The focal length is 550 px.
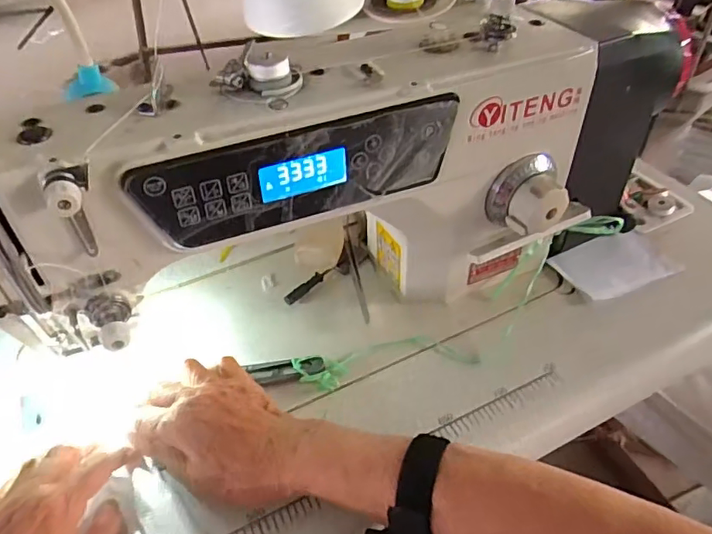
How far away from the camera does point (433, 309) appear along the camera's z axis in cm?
48.4

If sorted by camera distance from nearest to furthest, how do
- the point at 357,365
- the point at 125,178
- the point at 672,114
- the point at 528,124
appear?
the point at 125,178, the point at 528,124, the point at 357,365, the point at 672,114

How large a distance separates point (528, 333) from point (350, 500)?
0.694 feet

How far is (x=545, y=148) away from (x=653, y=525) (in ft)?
0.868

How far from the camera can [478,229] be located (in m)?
0.435

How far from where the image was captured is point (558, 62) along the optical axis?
37.5 centimetres

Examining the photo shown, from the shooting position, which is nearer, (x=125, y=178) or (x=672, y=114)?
(x=125, y=178)

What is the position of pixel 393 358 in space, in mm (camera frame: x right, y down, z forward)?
(31, 75, 448)

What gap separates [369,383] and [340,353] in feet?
0.120

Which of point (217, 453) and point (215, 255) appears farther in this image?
point (215, 255)

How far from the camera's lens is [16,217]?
0.286 meters

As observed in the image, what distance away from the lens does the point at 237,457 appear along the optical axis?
0.339 m

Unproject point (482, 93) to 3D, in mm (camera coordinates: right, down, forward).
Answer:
(84, -115, 363)

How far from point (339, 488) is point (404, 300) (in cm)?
20.9

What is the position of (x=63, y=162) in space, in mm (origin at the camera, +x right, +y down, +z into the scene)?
(-149, -53, 280)

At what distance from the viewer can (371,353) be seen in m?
0.452

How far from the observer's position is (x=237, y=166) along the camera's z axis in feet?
1.033

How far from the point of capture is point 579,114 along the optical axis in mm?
407

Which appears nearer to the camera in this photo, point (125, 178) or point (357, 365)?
point (125, 178)

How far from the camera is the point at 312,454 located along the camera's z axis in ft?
1.085

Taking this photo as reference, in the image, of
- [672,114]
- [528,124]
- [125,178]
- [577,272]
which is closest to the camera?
[125,178]

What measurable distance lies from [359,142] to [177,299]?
25.2cm

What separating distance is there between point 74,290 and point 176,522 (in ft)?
0.503
